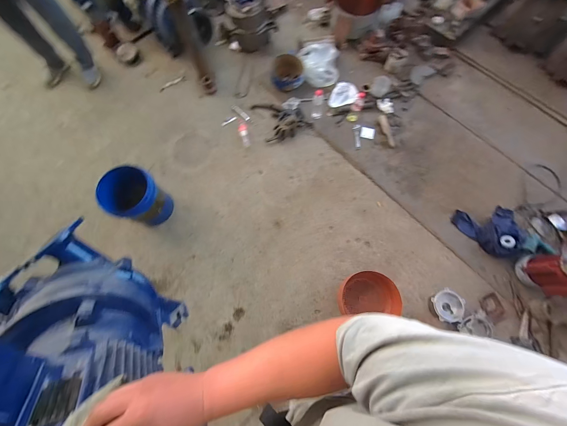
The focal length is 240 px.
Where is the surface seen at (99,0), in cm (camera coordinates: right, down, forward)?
(-147.6, -169.9, 192.7)

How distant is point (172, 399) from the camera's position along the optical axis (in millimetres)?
313

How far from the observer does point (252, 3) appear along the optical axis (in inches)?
65.21

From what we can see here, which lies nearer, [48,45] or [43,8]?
[43,8]

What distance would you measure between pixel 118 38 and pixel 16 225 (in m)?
1.593

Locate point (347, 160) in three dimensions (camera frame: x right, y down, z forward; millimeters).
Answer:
(440, -360, 1653)

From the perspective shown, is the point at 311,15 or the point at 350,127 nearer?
the point at 350,127

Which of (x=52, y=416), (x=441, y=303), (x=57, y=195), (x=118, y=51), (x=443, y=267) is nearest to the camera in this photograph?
(x=52, y=416)

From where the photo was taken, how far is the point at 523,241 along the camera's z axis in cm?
137.7

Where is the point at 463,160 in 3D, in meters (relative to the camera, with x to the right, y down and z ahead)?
(1.207, -0.353, 1.610)

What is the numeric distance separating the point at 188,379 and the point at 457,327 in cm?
148.9

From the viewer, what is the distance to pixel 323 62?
1.736m

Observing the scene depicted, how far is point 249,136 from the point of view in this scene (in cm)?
171.5

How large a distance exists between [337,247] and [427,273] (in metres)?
0.559

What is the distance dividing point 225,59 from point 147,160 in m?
1.044

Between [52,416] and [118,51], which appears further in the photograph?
[118,51]

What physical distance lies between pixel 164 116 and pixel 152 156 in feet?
1.100

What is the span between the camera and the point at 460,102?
1.781 metres

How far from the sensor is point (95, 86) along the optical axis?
74.89 inches

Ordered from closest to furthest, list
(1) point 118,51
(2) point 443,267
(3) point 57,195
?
1. (2) point 443,267
2. (3) point 57,195
3. (1) point 118,51

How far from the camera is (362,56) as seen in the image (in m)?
1.819

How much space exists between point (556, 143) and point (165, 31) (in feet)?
9.009

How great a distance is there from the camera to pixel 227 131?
173.1 centimetres
